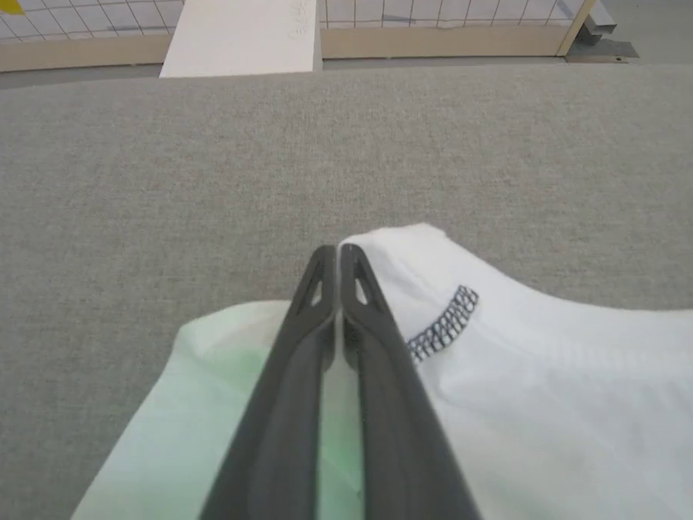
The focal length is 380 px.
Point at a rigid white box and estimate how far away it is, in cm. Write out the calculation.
Pixel: (241, 32)
Edges: (173, 35), (319, 29)
Size in the image = √((319 - 173)² + (35 - 29)²) = 146 px
Real size ≈ 23.5 cm
Distance from the camera = focal length × real size / size in the image = 380 × 23.5 / 146 = 61.2 cm
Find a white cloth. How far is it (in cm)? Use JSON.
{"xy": [565, 396], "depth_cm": 11.7}
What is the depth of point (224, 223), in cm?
15.7
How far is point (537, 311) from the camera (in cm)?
13.0
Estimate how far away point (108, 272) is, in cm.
15.0
